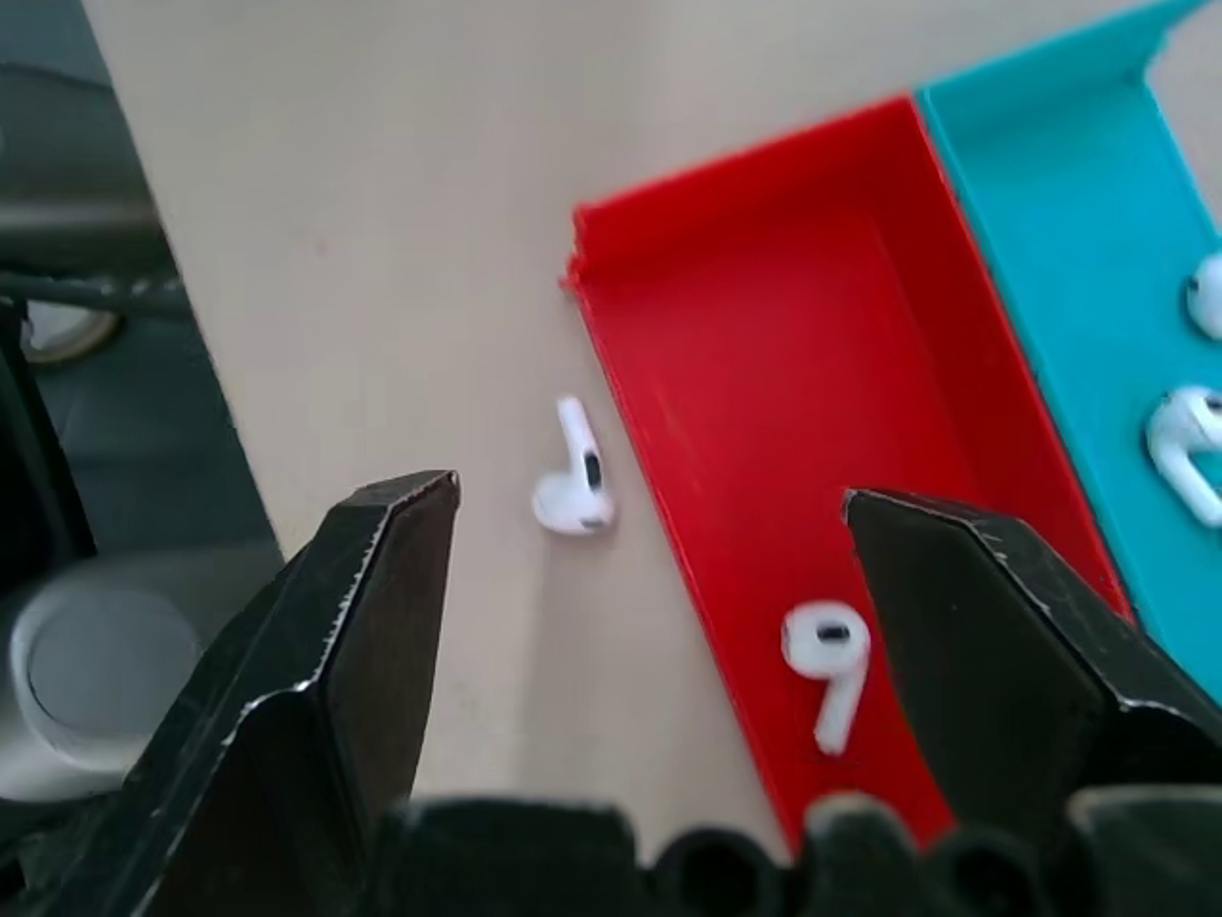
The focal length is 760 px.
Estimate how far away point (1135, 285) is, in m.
0.168
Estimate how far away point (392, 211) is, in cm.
17.1
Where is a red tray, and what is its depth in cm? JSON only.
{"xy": [795, 319], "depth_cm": 16.6}
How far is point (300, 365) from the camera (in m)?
0.167
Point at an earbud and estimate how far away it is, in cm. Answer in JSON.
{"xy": [1186, 425], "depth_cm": 15.7}
